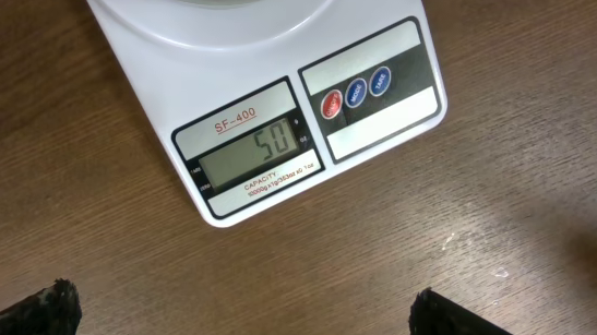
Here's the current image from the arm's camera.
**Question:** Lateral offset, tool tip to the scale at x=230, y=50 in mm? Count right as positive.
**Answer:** -10

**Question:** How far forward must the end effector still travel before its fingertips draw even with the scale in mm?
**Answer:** 113

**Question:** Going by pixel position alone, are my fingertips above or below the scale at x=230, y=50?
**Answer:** below

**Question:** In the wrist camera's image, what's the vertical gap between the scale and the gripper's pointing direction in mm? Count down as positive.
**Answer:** -54

